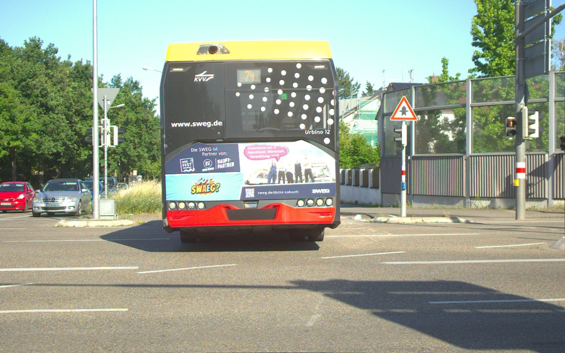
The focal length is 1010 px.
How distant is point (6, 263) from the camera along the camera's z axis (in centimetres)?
1379

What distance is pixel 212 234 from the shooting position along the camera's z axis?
599 inches

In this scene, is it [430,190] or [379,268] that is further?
[430,190]

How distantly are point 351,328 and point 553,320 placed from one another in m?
1.91

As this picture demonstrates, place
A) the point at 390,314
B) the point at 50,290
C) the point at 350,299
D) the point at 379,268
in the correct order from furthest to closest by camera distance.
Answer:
the point at 379,268 → the point at 50,290 → the point at 350,299 → the point at 390,314

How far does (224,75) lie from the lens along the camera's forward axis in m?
13.9

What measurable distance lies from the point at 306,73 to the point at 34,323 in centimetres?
611

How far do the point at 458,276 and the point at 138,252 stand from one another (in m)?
5.30

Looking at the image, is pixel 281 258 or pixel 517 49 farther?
pixel 517 49

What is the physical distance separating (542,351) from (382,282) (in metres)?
3.84

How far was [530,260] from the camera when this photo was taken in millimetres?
13746

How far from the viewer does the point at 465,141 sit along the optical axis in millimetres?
42719

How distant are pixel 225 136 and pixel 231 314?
4660 millimetres

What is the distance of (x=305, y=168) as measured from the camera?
14.0m

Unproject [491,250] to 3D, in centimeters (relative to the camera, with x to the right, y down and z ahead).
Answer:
(319, 116, 1522)

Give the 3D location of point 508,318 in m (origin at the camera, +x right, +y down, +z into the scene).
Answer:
(2.12, 1.35, 9.40)

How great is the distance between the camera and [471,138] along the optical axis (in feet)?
139

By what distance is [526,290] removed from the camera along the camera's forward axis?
10928mm

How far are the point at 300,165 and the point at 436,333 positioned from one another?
18.4 ft

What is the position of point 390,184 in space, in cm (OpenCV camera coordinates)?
(537, 53, 4906)

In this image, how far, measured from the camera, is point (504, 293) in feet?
35.4

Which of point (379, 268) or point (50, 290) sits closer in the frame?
point (50, 290)

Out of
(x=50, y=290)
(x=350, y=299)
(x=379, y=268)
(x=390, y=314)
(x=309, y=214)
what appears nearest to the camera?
(x=390, y=314)
